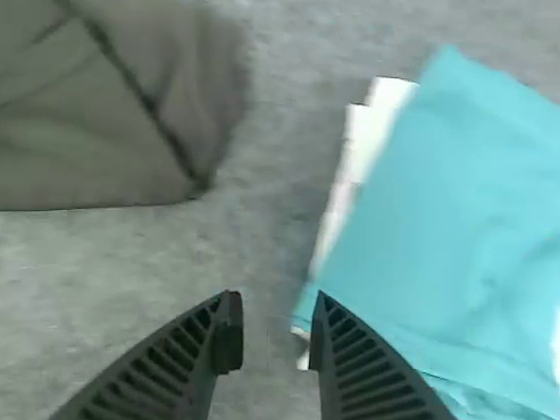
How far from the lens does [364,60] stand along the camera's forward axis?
31.0cm

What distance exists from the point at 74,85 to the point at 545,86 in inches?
11.52

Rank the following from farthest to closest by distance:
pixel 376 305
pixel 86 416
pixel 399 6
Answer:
pixel 399 6
pixel 376 305
pixel 86 416

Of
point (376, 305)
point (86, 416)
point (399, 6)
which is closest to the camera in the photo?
point (86, 416)

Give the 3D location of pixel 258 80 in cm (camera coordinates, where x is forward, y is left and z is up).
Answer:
(29.1, 1.2, 7.3)

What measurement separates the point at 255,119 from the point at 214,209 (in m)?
0.056

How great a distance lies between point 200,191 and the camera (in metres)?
0.275

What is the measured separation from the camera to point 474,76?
0.863 feet

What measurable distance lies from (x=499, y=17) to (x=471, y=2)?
0.021m

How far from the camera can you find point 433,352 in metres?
0.248

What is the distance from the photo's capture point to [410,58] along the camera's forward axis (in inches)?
12.58

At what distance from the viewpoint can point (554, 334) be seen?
0.260 meters

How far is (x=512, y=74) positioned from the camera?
1.120 ft

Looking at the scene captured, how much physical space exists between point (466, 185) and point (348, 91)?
9.0 centimetres

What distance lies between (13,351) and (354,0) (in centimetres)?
26.9

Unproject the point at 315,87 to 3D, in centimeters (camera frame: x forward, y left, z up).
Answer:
(30.0, -2.0, 7.0)

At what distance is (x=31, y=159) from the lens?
0.253m

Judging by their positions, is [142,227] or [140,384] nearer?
[140,384]

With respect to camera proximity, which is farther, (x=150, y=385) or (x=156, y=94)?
(x=156, y=94)

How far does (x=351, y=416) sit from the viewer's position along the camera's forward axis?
90 mm

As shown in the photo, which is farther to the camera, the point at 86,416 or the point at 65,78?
the point at 65,78

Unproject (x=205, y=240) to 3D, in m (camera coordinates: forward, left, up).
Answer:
(0.274, 0.040, -0.016)

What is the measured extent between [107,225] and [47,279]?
39 mm
